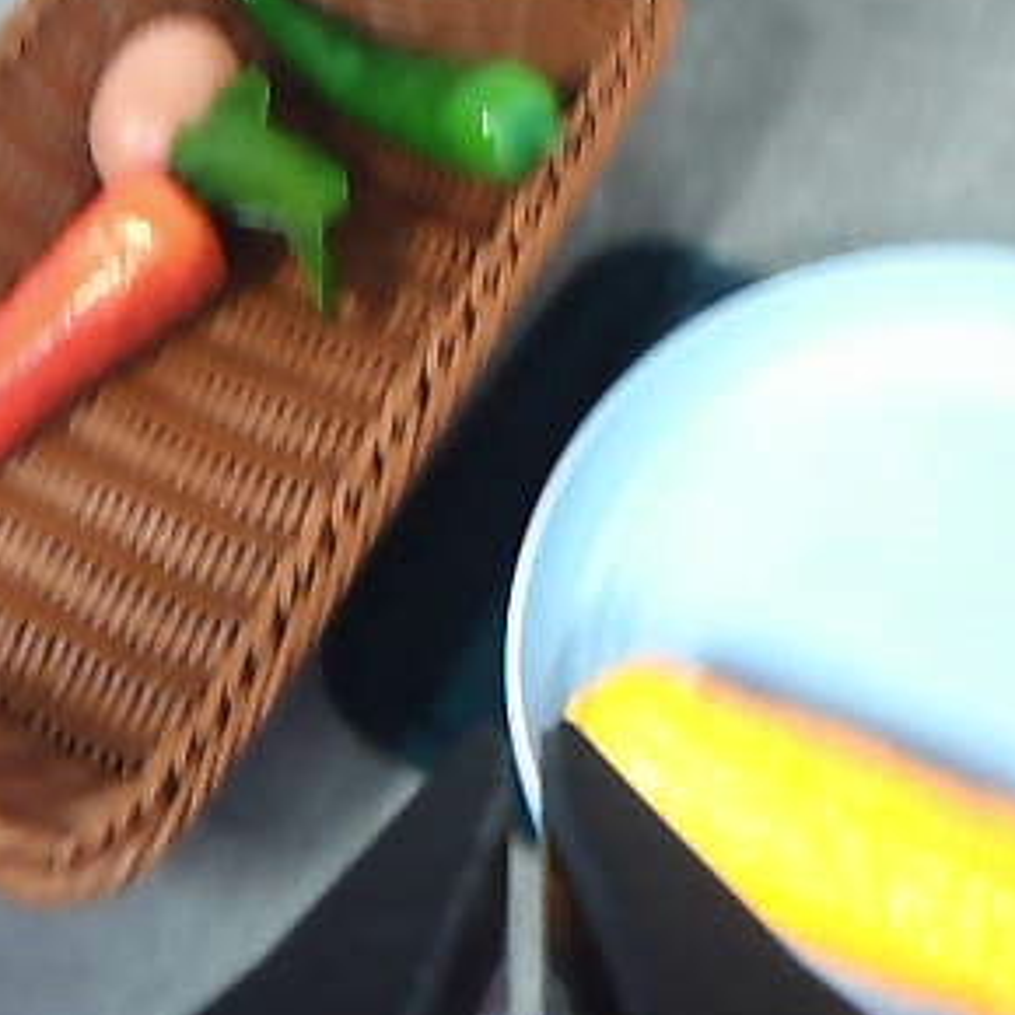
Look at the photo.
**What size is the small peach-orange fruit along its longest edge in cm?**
6 cm

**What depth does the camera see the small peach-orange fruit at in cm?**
46 cm

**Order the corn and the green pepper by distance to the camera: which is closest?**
the corn

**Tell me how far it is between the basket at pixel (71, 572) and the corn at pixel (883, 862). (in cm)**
23 cm

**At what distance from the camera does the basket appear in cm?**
44 cm

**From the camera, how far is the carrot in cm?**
44 cm

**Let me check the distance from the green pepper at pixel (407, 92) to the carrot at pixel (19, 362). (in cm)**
13 cm

